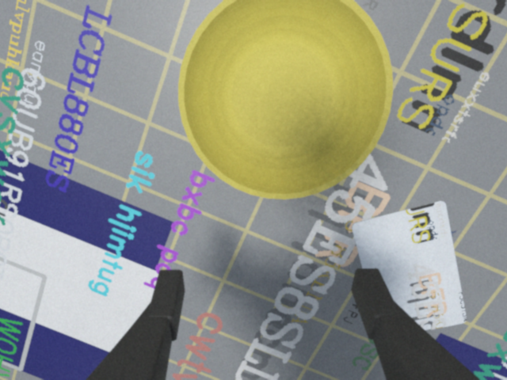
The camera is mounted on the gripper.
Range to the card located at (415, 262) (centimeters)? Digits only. 21.5
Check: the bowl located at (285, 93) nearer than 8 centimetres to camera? no
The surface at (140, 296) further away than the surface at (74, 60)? yes
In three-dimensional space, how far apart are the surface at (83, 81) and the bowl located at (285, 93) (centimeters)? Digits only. 11.5
